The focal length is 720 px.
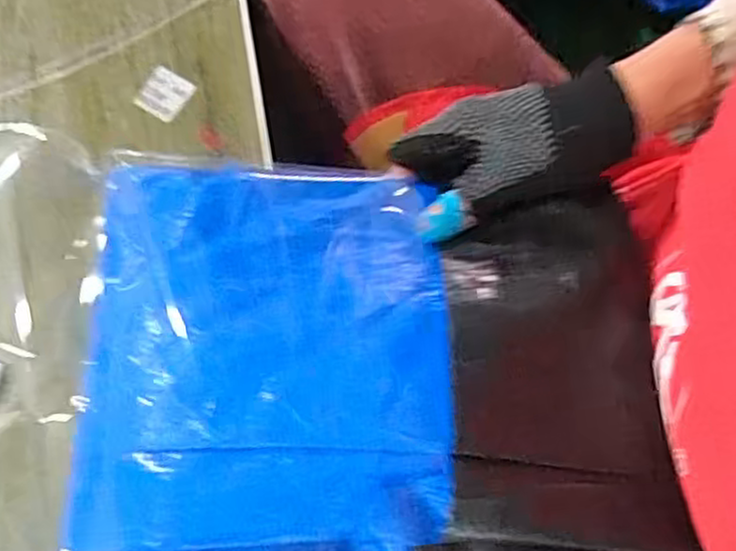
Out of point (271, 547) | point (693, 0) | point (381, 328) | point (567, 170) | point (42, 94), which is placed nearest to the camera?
point (271, 547)

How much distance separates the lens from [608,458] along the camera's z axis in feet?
0.993

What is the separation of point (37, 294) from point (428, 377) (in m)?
0.218

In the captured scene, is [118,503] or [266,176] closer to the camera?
[118,503]

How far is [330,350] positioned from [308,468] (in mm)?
56

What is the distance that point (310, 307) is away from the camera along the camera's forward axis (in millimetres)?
334

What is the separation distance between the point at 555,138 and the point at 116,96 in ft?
0.853

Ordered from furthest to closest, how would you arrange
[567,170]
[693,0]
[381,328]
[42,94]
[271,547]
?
[693,0], [42,94], [567,170], [381,328], [271,547]

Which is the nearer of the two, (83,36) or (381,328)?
(381,328)

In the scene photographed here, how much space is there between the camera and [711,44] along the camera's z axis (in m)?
0.377

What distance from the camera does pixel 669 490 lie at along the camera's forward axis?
0.295 meters

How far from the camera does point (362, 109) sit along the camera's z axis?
1.605 ft

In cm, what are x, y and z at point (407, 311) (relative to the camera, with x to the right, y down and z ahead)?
(1.8, 1.8, 33.7)

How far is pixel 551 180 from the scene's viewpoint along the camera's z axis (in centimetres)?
37.7

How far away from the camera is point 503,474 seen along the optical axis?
0.293 m

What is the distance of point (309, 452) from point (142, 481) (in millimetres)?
73

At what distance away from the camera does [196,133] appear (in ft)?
1.462

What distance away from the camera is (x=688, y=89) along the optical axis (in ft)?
1.263

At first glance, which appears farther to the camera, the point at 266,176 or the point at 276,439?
the point at 266,176

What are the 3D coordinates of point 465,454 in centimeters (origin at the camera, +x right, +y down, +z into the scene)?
(4.0, 7.5, 29.3)

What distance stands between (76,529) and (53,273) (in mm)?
148

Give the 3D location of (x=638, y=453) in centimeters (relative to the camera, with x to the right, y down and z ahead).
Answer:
(11.6, 7.7, 30.8)

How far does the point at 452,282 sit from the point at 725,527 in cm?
15.6
